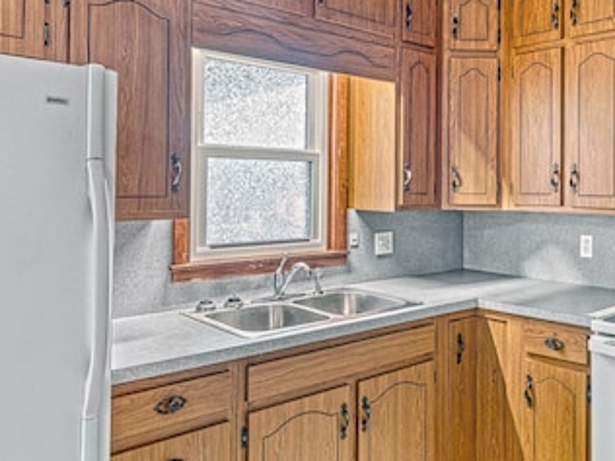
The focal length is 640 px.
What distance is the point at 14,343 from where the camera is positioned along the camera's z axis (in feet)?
5.05

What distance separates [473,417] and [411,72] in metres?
1.59

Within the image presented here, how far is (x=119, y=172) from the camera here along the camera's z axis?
6.97ft

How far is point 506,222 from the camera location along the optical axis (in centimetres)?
330

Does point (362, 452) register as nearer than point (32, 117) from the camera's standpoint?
No

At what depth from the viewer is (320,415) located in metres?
2.31

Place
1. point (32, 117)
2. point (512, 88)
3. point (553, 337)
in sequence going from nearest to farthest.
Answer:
point (32, 117)
point (553, 337)
point (512, 88)

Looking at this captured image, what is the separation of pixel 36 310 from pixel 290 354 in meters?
0.88

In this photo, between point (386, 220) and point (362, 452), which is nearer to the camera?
point (362, 452)

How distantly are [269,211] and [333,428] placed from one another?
1.04m

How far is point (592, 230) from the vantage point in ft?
9.50

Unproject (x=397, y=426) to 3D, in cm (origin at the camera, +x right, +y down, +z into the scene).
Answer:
(37, 77, 254)

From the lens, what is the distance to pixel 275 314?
2.71m

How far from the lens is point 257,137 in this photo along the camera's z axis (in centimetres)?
290

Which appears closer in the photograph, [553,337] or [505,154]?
[553,337]

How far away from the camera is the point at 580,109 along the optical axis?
263 centimetres

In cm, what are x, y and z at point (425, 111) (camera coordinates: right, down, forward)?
(56, -57, 297)

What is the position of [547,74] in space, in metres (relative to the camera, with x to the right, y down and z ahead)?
(1.10, -0.72, 2.75)

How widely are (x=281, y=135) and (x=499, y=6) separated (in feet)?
4.01

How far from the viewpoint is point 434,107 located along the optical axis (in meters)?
3.00

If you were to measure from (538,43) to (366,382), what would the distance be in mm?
1704

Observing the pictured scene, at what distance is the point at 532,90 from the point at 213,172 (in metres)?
1.49

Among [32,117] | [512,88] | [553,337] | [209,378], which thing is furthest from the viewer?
[512,88]
